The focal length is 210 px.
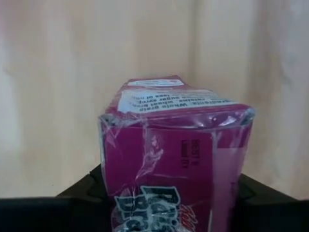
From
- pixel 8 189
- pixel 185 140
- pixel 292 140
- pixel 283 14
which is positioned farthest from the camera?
pixel 8 189

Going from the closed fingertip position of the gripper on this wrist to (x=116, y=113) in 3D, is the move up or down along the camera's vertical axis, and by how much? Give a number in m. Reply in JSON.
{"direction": "up", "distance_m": 0.021}

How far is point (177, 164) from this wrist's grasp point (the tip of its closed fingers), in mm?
52

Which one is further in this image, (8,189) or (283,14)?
(8,189)

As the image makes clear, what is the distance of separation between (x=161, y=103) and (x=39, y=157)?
0.760 feet

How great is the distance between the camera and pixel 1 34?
203mm

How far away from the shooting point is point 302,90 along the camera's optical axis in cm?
17.7

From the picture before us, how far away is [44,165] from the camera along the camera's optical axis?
24.5cm

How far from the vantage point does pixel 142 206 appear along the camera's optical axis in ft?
0.200

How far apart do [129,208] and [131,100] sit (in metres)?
0.035

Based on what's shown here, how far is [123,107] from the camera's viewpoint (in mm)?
65

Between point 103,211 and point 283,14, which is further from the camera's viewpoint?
point 283,14

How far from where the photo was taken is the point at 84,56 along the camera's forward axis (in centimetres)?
19.7

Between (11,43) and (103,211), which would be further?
(11,43)

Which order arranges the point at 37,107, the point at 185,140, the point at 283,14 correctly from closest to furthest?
the point at 185,140
the point at 283,14
the point at 37,107

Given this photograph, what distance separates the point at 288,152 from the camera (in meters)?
0.194

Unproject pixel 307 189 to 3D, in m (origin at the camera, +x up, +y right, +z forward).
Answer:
(-0.067, 0.140, 0.201)

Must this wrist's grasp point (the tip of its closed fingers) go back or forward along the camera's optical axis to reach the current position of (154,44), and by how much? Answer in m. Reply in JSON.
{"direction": "forward", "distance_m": 0.074}

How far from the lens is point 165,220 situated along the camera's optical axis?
0.062 meters

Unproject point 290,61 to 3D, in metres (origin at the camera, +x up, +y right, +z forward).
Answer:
(0.043, 0.106, 0.173)

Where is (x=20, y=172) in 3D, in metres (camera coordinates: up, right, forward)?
(-0.073, -0.175, 0.255)

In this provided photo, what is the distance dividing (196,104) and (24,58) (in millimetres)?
214

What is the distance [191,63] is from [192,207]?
0.472 feet

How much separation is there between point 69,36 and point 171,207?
0.189 metres

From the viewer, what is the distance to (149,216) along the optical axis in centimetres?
6.2

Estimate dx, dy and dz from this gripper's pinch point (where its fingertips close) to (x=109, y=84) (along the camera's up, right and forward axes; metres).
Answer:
(0.051, -0.046, 0.092)
